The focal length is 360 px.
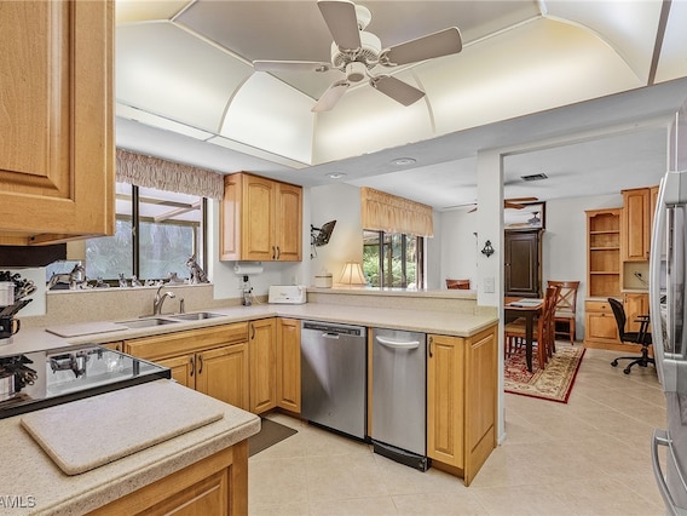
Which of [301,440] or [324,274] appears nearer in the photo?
[301,440]

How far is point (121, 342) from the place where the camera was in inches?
82.2

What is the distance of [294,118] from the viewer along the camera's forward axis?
2834mm

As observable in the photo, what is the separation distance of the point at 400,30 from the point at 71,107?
1848 mm

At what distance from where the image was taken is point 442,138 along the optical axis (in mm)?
2457

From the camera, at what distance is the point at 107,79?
0.67 meters

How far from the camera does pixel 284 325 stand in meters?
3.00

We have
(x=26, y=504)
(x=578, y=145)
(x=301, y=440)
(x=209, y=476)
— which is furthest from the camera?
(x=578, y=145)

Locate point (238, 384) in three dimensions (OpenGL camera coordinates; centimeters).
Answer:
(-80, -97, -276)

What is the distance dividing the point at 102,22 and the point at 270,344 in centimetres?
261

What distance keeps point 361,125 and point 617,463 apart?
2889mm

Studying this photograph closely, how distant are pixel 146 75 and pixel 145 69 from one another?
0.10 feet

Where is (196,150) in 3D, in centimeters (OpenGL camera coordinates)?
(-111, 81, -272)

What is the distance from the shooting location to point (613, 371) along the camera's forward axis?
4359mm

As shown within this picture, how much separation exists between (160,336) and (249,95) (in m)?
1.71

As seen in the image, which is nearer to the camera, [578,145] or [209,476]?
[209,476]

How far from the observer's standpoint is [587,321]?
18.4 ft

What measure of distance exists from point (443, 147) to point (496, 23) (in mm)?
846

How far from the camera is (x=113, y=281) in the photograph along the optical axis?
2780 mm

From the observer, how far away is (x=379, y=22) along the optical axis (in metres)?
1.92

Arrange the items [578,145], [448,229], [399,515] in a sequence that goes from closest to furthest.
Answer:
[399,515]
[578,145]
[448,229]

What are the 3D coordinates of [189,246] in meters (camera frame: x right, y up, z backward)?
(-1.44, 0.11, -3.35)
